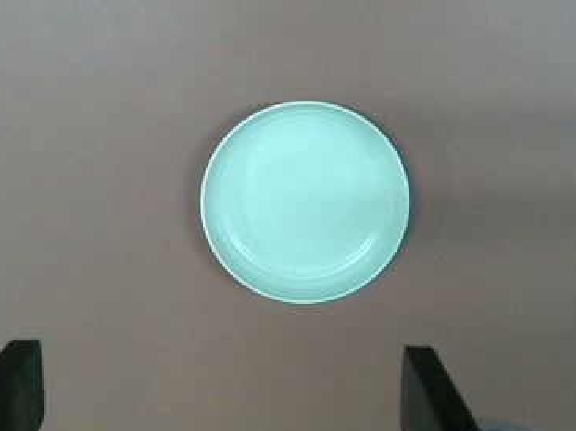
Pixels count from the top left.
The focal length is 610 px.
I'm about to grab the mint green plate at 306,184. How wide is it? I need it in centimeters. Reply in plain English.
The estimated width of the mint green plate at 306,184 is 20.0 cm.

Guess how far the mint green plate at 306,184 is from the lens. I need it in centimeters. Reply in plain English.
The estimated depth of the mint green plate at 306,184 from the camera is 60.3 cm.

